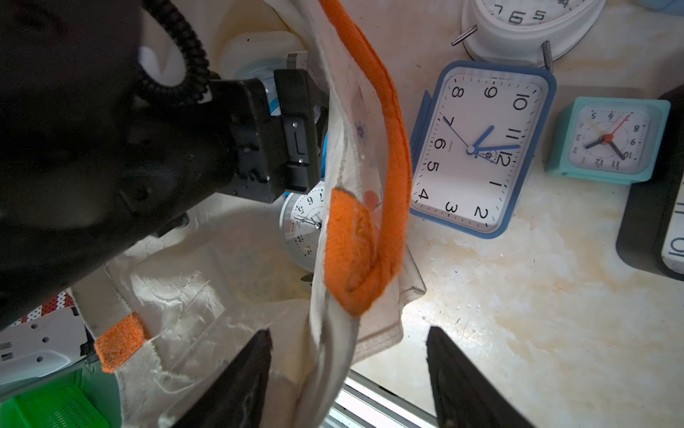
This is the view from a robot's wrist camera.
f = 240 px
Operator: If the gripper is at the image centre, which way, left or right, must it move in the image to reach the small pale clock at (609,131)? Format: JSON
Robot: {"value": "right"}
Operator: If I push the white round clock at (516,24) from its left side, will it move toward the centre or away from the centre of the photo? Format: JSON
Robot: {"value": "away from the centre"}
